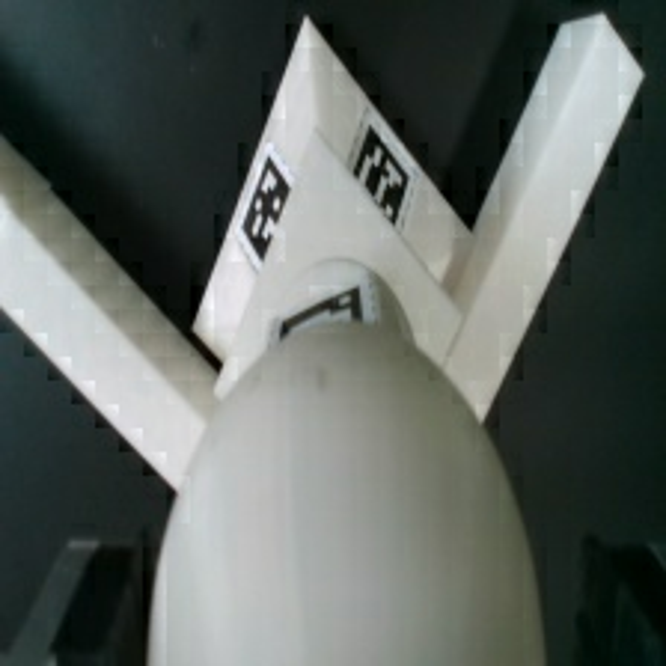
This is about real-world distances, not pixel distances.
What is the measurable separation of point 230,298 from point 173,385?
2.9cm

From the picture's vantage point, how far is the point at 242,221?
0.19m

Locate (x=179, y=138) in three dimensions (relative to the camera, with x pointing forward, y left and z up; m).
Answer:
(0.194, 0.065, 0.044)

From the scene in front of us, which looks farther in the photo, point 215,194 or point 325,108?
point 215,194

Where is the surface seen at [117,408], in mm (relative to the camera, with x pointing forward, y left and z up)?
(179, 84, -17)

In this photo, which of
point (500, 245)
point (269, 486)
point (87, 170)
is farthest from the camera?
point (87, 170)

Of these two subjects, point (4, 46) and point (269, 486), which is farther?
point (4, 46)

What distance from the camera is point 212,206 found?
0.650ft

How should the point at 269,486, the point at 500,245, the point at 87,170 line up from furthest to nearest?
the point at 87,170, the point at 500,245, the point at 269,486

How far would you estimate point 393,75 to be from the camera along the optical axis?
0.19 meters

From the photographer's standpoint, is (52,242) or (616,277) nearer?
(52,242)

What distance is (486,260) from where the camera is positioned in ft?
0.59

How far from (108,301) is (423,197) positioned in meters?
0.12

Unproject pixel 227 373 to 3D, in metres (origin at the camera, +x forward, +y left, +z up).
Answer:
(0.144, 0.034, -0.008)

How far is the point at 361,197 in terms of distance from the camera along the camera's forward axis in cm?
13.7

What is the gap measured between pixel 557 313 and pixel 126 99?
191mm

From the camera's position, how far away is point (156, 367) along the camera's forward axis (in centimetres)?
17.8

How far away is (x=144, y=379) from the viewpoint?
0.18 metres

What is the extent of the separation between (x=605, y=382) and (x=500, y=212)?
3.10 inches

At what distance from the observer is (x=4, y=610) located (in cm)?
22.4

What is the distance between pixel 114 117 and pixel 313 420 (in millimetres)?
157

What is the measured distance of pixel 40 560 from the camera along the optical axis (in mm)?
221

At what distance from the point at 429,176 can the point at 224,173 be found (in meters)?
0.09
